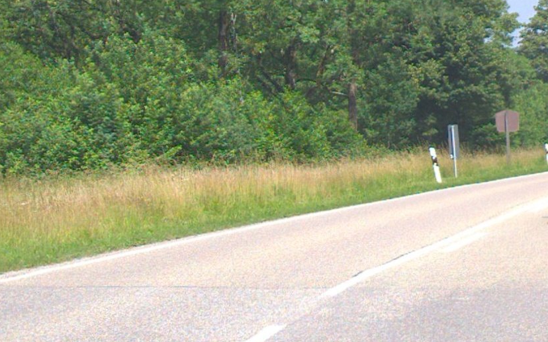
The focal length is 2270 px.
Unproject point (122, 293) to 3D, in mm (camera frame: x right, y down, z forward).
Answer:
(-1370, 1105, 20598)

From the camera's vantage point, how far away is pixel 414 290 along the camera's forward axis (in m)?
20.8

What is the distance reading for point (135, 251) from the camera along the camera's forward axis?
26.9 m

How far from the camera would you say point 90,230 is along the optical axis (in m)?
29.0

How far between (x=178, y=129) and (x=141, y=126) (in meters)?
2.99

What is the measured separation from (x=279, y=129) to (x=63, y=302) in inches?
2325

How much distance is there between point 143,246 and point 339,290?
7.25 m

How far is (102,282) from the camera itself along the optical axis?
73.5 feet

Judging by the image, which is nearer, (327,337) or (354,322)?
(327,337)

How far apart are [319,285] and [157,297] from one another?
5.90ft

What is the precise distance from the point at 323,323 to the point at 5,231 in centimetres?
845

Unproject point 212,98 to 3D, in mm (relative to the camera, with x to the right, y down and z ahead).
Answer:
(-1994, -2375, 74225)

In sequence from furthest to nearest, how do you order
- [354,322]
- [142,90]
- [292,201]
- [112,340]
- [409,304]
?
[142,90]
[292,201]
[409,304]
[354,322]
[112,340]

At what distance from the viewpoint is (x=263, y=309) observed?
1909cm

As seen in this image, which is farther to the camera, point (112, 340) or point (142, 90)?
point (142, 90)

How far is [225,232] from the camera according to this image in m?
31.7

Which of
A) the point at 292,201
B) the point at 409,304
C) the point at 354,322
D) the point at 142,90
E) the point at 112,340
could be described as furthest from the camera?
the point at 142,90

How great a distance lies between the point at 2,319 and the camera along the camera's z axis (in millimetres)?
18165

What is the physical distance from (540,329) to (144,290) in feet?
17.6

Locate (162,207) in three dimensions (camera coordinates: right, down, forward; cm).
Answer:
(-157, 51, 3204)

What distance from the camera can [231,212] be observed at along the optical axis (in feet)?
119

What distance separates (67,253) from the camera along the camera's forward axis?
1051 inches

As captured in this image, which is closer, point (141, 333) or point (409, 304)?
point (141, 333)
